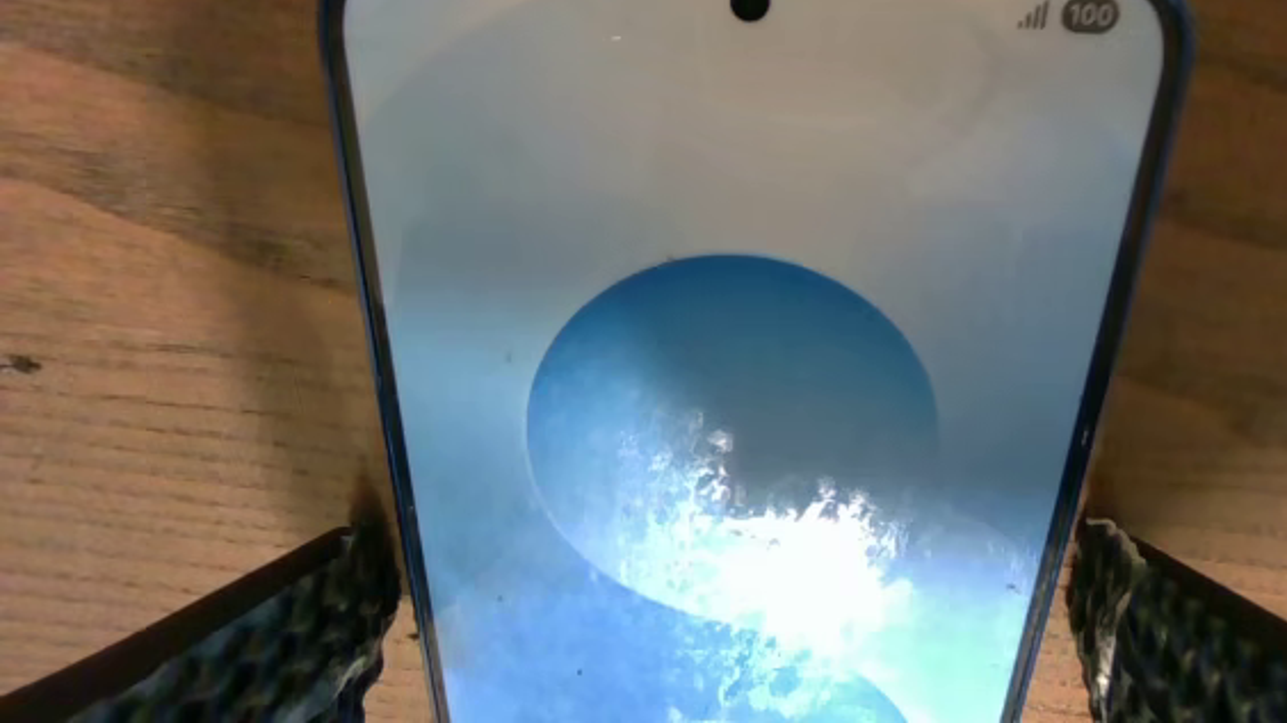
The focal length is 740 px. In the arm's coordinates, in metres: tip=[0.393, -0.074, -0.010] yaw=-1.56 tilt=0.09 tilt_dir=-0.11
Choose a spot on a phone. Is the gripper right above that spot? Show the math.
Phone: at (754, 163)
Going straight down, the gripper lands at: (729, 575)
Error right in the picture ≈ 0.002 m
Error up in the picture ≈ 0.054 m
Picture right, in the arm's axes = (cos(yaw), sin(yaw)) = (cos(-1.56), sin(-1.56)) = (0.011, -1.000)
Picture up, in the arm's axes = (-sin(yaw), cos(yaw)) = (1.000, 0.011)
Move = error right * picture right + error up * picture up = 0.002 * (0.011, -1.000) + 0.054 * (1.000, 0.011) = (0.054, -0.001) m
Target = tip + move = (0.393, -0.074) + (0.054, -0.001) = (0.447, -0.075) m
Length of the move = sqrt(0.054^2 + (-0.001)^2) = 0.054 m
Lined up (within 0.02 m)? 0.054 >= 0.02, so no
